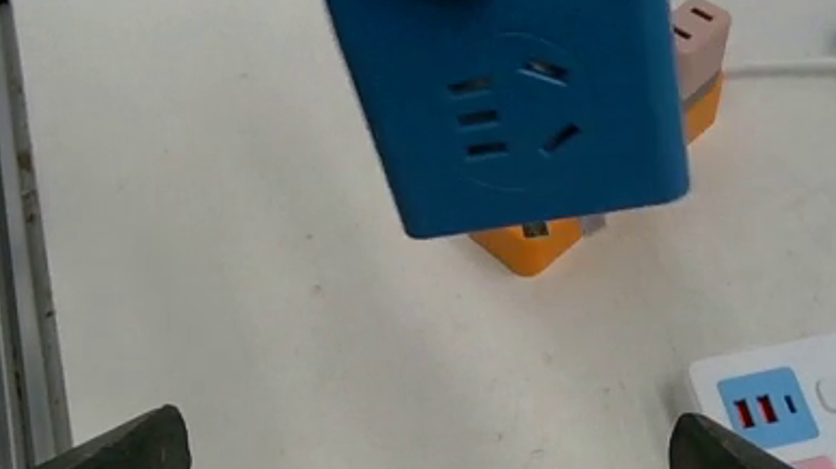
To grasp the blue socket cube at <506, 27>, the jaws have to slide right.
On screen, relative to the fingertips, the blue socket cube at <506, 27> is higher.
